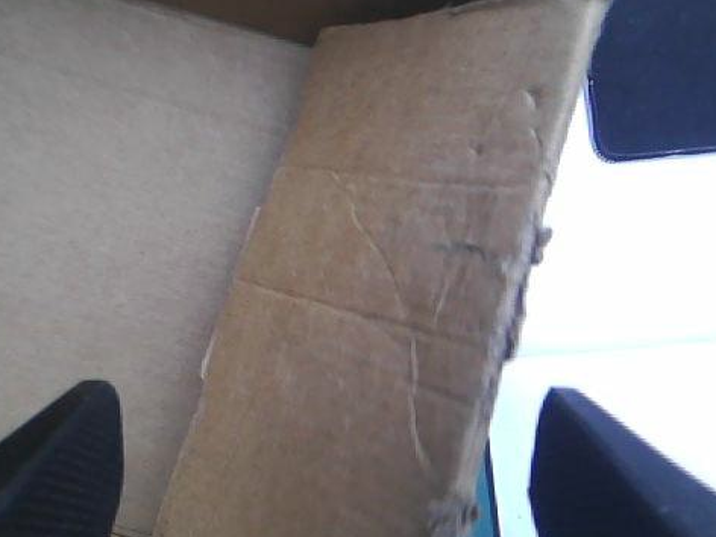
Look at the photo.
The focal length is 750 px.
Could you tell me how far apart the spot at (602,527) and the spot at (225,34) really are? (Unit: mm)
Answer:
232 millimetres
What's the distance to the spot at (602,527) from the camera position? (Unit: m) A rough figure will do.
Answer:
0.10 metres
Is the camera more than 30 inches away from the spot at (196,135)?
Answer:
no
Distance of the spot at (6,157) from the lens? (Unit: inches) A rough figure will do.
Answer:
11 inches
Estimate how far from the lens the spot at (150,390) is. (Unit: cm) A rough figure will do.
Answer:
27 centimetres
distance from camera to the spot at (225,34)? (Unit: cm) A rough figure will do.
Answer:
28 centimetres
